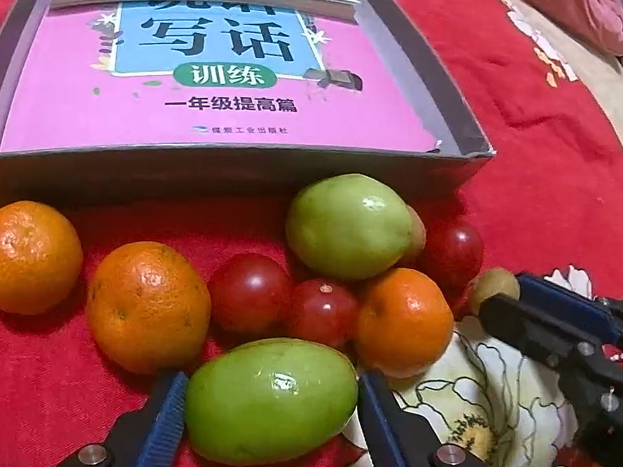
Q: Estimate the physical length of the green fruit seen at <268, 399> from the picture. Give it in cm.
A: Approx. 5.1 centimetres.
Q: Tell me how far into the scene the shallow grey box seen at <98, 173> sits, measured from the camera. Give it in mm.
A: Approx. 118 millimetres.
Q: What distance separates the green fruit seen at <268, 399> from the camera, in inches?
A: Approx. 4.0 inches.
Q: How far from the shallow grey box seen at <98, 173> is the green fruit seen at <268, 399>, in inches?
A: Approx. 3.5 inches.
